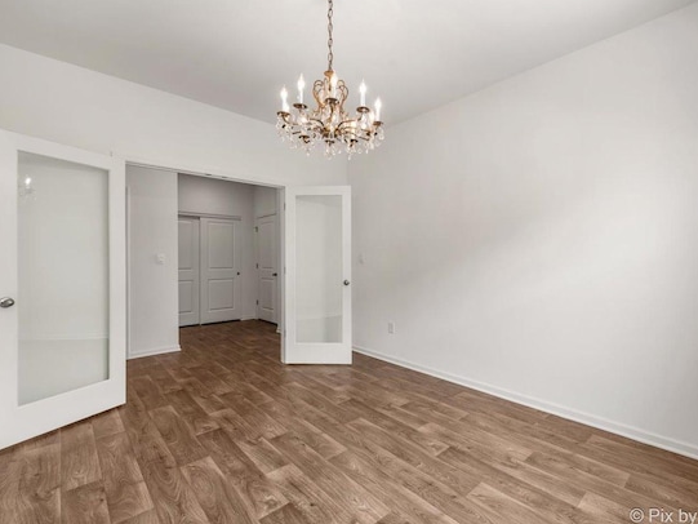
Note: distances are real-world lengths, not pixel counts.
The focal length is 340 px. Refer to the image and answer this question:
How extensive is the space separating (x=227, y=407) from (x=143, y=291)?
8.24 ft

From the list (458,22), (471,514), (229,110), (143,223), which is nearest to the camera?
(471,514)

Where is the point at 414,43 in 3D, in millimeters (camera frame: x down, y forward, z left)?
(-1646, 2517, -503)

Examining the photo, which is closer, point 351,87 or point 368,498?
point 368,498

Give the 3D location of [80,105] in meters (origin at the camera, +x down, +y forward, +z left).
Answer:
(-1.32, 2.97, 2.25)

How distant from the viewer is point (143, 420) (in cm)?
267

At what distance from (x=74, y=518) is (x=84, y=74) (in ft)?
10.7

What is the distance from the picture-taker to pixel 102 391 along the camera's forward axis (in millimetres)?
2828

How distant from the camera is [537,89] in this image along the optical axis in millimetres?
2778

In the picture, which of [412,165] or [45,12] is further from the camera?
[412,165]

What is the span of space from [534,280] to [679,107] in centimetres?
148

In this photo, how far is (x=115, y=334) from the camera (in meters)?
2.95

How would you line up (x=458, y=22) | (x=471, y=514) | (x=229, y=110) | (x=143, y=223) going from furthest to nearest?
1. (x=143, y=223)
2. (x=229, y=110)
3. (x=458, y=22)
4. (x=471, y=514)

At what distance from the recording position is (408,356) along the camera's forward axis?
12.8ft

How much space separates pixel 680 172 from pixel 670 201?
19cm

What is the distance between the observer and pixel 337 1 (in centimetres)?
213

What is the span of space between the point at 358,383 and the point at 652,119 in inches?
125

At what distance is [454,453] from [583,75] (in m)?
2.93

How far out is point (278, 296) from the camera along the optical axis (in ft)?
20.8

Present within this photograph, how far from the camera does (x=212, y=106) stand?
12.0 feet

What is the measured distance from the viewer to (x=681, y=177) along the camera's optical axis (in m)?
2.07

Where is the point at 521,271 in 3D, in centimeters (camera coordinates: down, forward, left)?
(9, 287, -153)

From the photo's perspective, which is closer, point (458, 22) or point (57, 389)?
point (458, 22)
